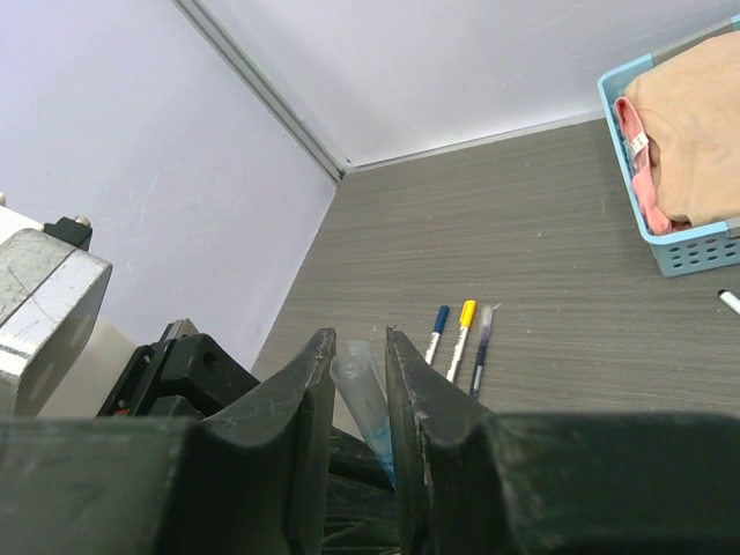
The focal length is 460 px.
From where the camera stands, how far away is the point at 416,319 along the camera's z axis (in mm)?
657

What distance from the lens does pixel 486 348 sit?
566mm

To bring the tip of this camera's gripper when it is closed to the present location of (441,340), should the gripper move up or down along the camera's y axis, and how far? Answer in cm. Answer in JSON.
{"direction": "down", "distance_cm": 6.0}

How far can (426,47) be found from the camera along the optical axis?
0.709 m

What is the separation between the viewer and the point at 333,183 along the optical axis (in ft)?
3.425

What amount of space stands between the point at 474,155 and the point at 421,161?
0.115 m

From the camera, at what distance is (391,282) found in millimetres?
731

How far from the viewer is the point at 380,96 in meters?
0.826

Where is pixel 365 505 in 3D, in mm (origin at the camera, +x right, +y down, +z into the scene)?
(1, 80, 162)

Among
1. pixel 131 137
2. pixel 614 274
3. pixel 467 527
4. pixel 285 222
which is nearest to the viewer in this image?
pixel 467 527

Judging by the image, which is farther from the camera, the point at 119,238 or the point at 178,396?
the point at 119,238

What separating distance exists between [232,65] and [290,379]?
892 mm

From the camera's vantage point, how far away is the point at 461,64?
0.711 m

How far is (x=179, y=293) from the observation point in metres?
0.770

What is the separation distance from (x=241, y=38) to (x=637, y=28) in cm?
63.8

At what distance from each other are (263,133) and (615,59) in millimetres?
618

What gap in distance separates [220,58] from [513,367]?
741 mm

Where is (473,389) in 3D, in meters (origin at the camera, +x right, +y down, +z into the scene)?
(0.130, 0.126, 0.538)

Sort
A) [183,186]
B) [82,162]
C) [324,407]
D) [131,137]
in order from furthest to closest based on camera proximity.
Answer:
[183,186]
[131,137]
[82,162]
[324,407]

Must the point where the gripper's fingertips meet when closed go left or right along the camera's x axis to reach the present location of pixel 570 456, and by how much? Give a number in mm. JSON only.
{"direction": "right", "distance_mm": 17}

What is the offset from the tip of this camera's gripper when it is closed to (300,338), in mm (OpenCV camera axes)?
(-108, 78, 635)

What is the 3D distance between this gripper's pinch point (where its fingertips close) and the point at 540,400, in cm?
41.0

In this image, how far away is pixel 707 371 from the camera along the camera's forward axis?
419 millimetres

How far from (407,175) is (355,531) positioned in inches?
30.36

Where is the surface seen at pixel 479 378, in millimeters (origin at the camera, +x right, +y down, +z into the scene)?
(138, 115, 544)

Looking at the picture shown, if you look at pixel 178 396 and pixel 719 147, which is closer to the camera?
pixel 178 396

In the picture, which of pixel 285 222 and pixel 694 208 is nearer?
pixel 694 208
